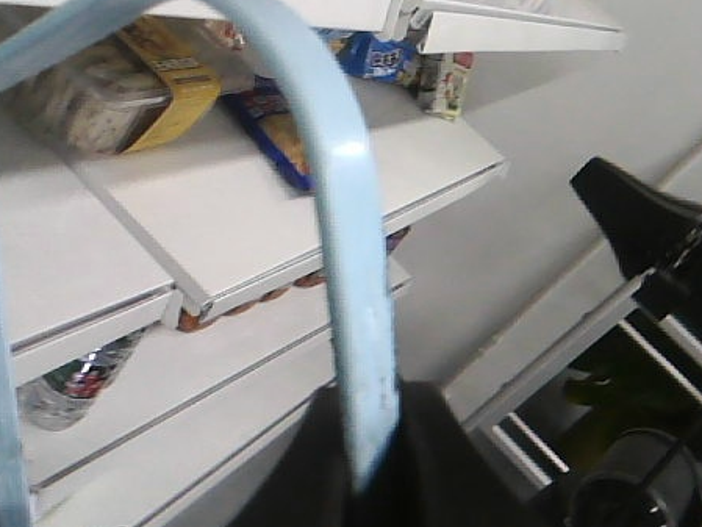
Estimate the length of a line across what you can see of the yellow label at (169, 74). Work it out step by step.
Physical size ≈ 10.7 cm
Endpoints: (167, 27), (173, 138)
Size in the image = √((173 − 167)² + (138 − 27)²) = 111 px
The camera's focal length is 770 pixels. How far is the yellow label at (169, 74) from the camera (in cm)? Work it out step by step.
Distance from the camera = focal length × physical size ÷ size in the image = 770 × 10.7 ÷ 111 = 74.2 cm
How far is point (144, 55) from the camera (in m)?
0.68
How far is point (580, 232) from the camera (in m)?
1.49
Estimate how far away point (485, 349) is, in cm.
163.9
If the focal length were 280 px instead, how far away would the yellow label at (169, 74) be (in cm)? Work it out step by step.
Distance from the camera = focal length × physical size ÷ size in the image = 280 × 10.7 ÷ 111 = 27.0 cm
